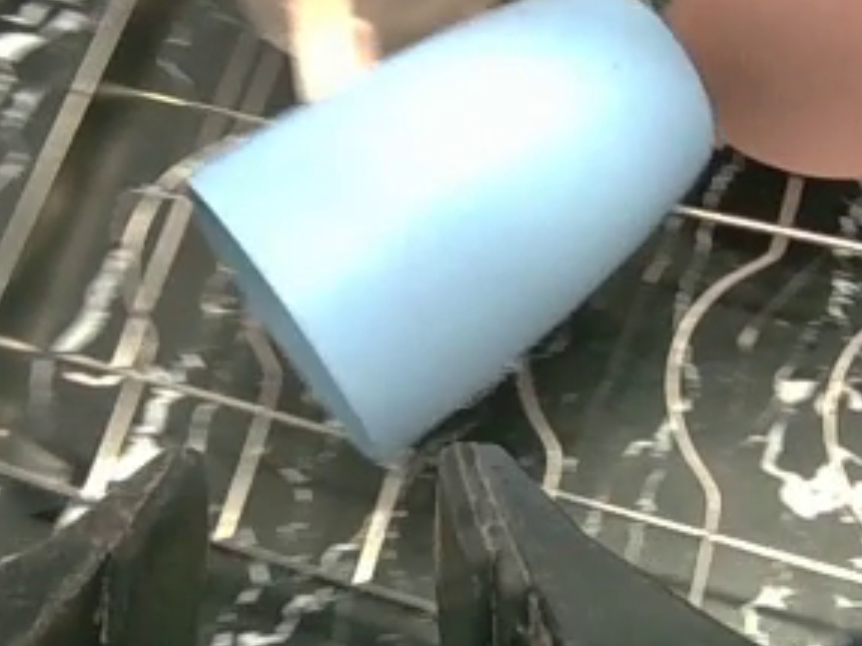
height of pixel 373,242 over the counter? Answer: 12.6cm
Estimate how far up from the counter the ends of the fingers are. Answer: 18.8cm
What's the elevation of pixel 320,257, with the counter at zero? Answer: 12.9cm
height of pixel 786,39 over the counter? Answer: 9.8cm
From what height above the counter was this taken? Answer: 32.9cm
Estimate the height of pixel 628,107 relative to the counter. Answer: 10.5cm
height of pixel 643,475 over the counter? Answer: 0.0cm
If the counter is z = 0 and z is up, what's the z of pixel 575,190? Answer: 10.7cm
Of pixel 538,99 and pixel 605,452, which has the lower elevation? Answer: pixel 605,452
